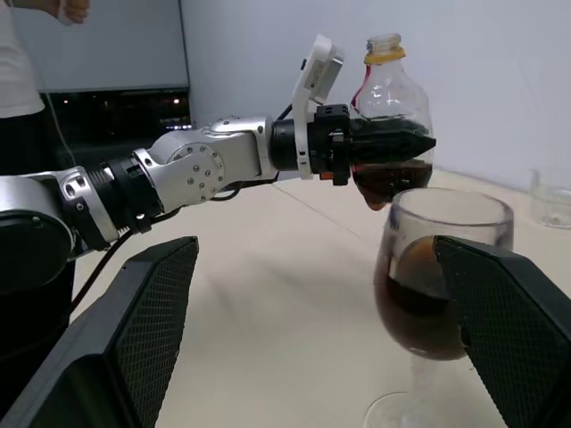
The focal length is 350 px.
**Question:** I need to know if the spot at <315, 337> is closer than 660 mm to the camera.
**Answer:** yes

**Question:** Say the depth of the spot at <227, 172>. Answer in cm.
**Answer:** 30.7 cm

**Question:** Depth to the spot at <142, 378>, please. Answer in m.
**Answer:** 0.065 m

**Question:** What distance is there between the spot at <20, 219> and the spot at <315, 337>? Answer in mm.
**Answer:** 251 mm

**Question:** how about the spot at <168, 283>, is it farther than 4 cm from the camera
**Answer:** yes

